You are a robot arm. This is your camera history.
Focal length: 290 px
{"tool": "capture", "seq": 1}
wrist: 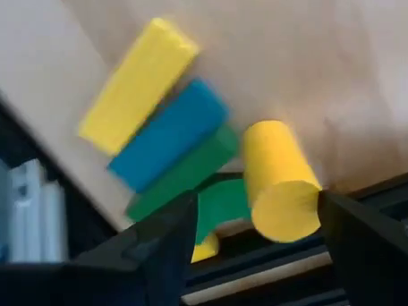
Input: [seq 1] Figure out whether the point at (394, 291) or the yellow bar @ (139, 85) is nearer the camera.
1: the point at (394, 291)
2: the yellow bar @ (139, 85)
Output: 1
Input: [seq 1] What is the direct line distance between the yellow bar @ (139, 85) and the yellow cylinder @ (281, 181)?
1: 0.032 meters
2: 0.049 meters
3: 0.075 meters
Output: 3
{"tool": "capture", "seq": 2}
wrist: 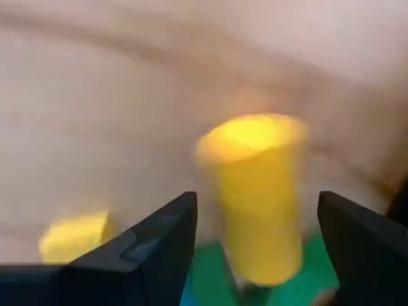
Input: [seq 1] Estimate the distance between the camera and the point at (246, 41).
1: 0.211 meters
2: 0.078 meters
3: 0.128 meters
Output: 3
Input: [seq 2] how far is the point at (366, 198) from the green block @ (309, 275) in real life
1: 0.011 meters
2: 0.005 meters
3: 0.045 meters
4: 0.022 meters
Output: 3
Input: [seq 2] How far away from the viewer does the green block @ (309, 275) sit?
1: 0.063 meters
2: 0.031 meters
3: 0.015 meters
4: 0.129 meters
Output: 4
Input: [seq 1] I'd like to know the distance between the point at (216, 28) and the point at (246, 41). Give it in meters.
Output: 0.014 meters
